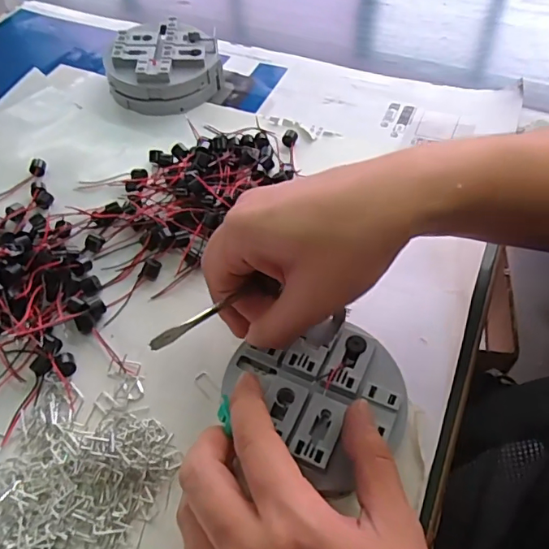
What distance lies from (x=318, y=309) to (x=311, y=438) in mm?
72

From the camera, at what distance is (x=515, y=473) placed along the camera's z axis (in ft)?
1.225

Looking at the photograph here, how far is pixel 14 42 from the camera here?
59.1cm

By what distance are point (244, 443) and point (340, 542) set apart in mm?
56

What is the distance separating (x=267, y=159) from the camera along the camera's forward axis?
407 millimetres

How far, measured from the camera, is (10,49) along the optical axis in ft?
1.945

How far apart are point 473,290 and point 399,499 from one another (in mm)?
157

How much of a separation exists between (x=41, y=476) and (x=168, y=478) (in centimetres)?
6.7

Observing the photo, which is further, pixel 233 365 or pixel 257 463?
pixel 233 365

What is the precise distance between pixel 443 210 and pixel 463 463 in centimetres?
24.8

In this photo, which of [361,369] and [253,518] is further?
[361,369]

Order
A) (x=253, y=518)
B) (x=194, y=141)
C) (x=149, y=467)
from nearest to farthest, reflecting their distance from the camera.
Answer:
1. (x=253, y=518)
2. (x=149, y=467)
3. (x=194, y=141)

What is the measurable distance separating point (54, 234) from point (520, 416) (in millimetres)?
394

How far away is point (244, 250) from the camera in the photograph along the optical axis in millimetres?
245

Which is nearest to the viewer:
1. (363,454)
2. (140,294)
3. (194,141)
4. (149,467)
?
(363,454)

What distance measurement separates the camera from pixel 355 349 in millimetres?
292

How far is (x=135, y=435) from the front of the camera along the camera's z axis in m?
0.281

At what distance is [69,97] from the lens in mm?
480

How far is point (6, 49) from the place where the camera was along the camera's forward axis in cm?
59.4

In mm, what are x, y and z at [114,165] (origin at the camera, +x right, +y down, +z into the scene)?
(-132, -91, 417)

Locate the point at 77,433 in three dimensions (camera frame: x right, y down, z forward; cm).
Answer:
(-11.0, 8.8, 28.0)

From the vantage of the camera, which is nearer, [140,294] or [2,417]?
[2,417]

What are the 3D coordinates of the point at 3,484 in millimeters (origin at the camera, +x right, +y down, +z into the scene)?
(-145, 112, 269)
